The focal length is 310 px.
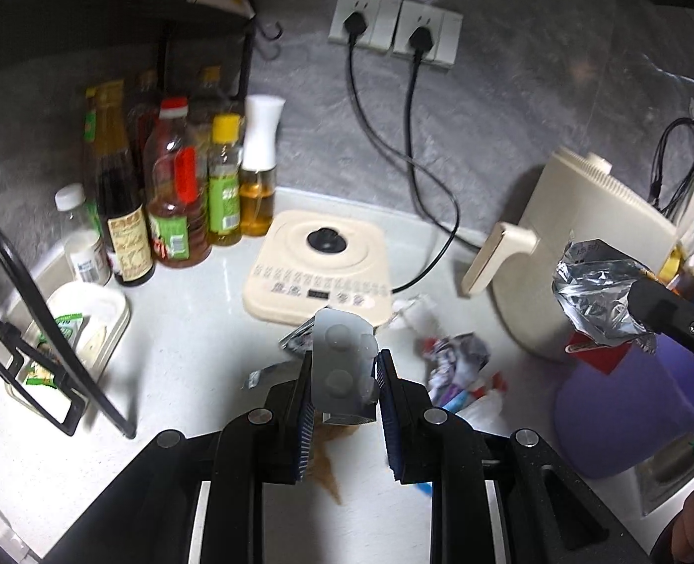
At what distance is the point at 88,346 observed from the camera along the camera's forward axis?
0.734 ft

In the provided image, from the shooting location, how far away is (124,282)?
31.1 cm

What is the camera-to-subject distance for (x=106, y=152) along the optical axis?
0.223 m

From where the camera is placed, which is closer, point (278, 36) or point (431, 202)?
point (278, 36)

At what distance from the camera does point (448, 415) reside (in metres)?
0.077

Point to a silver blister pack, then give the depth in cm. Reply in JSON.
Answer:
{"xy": [340, 357], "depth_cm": 10.8}

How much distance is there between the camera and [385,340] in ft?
1.121

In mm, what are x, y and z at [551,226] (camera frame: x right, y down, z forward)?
(253, -69, 313)

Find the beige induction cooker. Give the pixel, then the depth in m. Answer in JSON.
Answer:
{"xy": [320, 263], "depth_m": 0.384}

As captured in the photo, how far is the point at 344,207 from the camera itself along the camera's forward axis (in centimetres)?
48.5

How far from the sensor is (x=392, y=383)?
9.6 cm

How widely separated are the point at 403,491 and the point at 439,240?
0.397m

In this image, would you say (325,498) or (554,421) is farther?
(554,421)

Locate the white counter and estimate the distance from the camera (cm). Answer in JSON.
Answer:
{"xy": [186, 362], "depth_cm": 26.6}

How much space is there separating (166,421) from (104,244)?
237 millimetres

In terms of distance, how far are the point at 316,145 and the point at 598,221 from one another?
398 mm

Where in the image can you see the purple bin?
(638, 412)

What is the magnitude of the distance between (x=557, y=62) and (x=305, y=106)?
408mm

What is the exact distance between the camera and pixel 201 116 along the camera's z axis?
1.055 feet

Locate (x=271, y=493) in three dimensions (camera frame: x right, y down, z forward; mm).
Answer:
(-59, 165, 192)

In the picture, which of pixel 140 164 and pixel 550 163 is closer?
pixel 140 164
